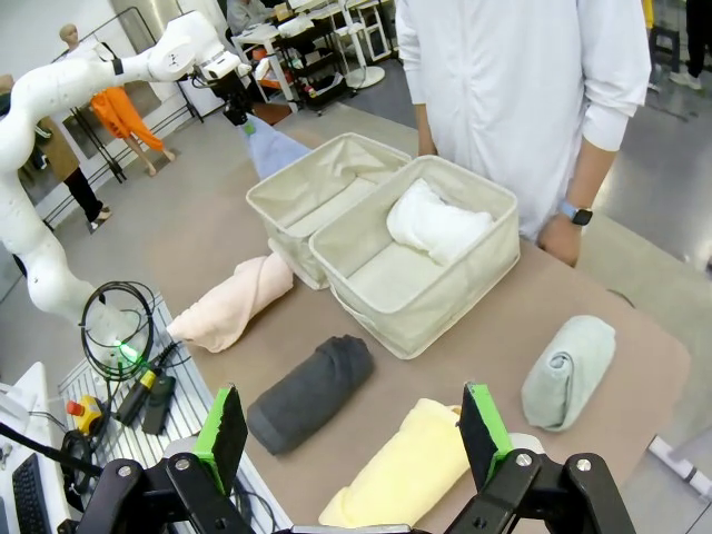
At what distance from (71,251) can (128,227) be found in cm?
78.8

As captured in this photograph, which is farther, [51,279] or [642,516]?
[642,516]

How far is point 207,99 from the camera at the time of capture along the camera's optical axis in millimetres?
3741

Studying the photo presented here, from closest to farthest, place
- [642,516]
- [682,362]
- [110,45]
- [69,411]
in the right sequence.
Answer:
1. [682,362]
2. [69,411]
3. [642,516]
4. [110,45]

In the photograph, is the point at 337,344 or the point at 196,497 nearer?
the point at 196,497

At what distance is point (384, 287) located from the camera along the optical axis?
2.312ft

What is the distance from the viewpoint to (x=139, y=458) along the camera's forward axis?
0.780 meters

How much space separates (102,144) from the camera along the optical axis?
3441 mm

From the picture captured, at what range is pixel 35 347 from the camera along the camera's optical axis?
2.447 meters

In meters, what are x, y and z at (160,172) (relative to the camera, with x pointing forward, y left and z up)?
(3.377, 1.820, 0.972)

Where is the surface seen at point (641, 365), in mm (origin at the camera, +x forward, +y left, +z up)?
(487, -424, -131)

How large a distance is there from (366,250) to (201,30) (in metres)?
0.610

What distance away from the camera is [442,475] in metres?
0.438

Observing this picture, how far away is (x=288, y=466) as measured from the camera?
21.82 inches

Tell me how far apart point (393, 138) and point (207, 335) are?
220.0 centimetres

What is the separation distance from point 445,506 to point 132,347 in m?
0.872

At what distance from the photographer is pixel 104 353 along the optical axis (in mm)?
894

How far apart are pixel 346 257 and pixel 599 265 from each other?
1.424 m

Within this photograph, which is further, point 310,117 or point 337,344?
point 310,117

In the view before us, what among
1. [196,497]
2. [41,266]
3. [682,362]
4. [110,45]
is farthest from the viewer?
[110,45]

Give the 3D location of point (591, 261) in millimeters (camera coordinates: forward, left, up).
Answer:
(1624, -1065, 71)

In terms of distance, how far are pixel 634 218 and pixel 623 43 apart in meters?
1.627

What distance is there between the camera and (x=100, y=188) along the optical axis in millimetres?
3716
